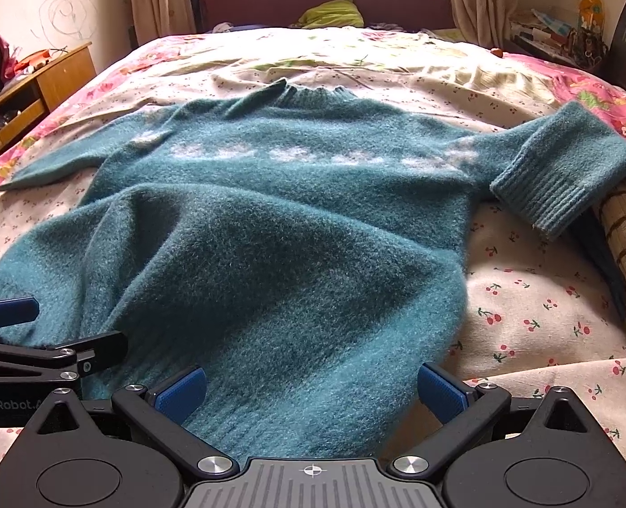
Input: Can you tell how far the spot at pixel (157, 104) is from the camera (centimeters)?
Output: That's 52.9 cm.
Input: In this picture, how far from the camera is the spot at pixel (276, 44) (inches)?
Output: Roughly 34.3 in.
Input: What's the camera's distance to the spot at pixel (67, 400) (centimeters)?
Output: That's 6.6 cm.
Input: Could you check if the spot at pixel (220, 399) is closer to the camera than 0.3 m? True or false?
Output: true
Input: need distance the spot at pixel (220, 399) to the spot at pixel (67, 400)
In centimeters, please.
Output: About 11.9 cm apart.
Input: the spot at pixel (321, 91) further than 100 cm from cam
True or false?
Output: false
